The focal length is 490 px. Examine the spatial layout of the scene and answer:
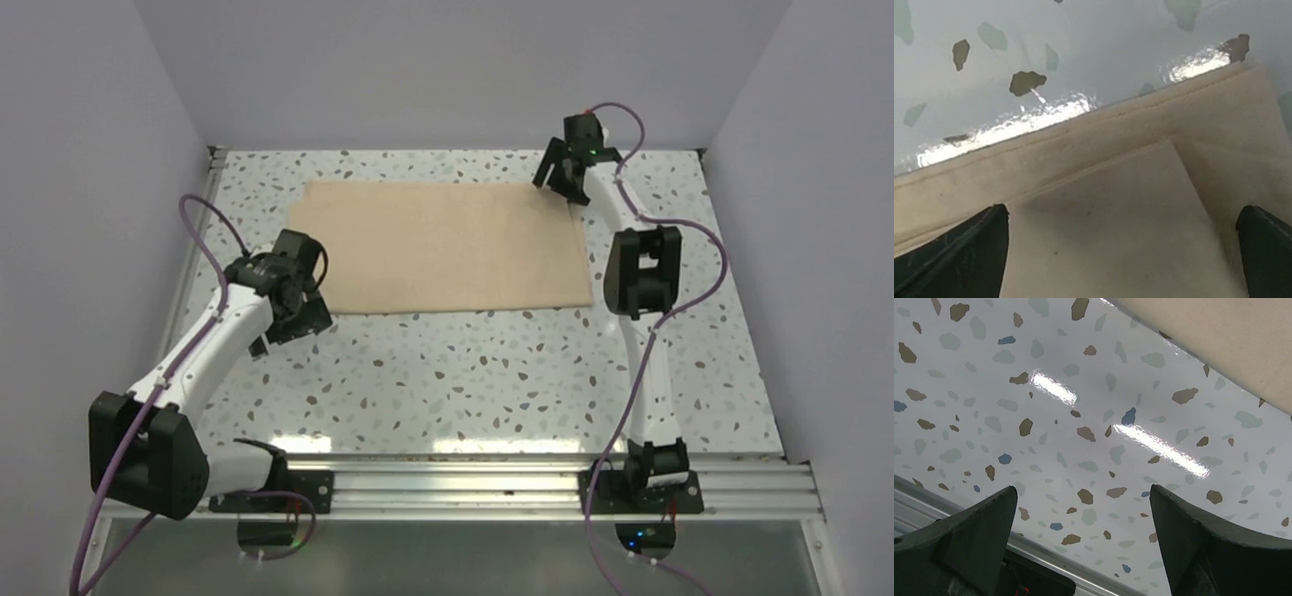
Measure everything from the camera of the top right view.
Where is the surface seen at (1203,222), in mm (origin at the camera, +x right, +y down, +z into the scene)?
(35, 23, 152)

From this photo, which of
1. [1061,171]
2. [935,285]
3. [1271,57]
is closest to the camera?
[935,285]

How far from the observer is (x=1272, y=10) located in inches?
5.35

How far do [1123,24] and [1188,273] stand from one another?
81mm

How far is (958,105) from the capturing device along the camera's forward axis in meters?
0.172

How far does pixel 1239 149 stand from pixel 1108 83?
0.148ft

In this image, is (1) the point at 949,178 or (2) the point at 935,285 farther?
(1) the point at 949,178

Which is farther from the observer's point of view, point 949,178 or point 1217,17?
point 949,178

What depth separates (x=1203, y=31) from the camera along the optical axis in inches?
5.61

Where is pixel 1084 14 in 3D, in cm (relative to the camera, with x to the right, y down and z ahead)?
(-0.2, -4.1, 15.2)

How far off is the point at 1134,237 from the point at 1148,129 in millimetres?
36

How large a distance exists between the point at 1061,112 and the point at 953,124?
0.040 metres

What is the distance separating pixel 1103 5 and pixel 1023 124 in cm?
4.7

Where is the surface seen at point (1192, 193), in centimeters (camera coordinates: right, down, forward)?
(3.1, 1.4, 15.1)

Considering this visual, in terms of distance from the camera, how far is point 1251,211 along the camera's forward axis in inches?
5.41

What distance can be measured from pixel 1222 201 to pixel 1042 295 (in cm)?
7.3

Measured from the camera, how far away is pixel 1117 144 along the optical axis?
156 millimetres

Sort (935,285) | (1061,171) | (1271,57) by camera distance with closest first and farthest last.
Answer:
1. (935,285)
2. (1271,57)
3. (1061,171)

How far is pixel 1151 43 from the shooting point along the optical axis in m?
0.148

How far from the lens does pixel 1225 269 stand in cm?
15.3

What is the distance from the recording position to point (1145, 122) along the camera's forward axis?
5.99 inches

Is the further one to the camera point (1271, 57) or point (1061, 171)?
point (1061, 171)

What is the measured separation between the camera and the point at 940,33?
6.63 inches
